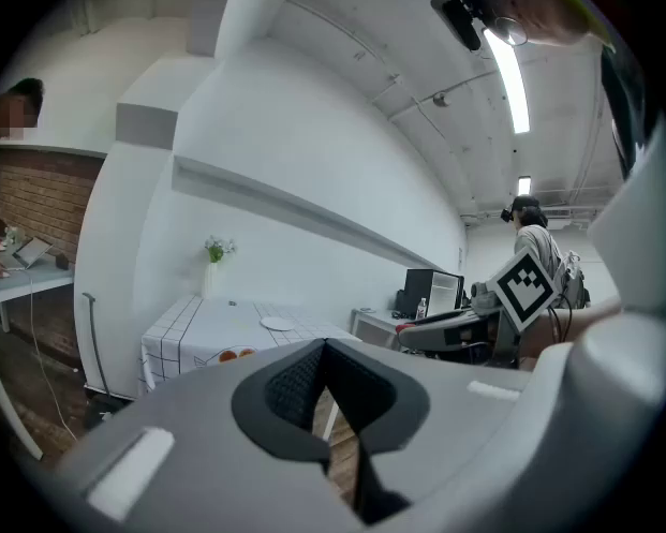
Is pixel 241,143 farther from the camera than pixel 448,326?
yep
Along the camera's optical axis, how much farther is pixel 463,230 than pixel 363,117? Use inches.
~102.3 inches
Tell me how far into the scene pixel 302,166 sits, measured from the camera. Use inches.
~38.4 inches
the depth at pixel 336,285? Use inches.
~54.9 inches
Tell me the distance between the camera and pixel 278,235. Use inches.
~42.0 inches
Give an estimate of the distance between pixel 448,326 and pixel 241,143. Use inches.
~46.3 inches
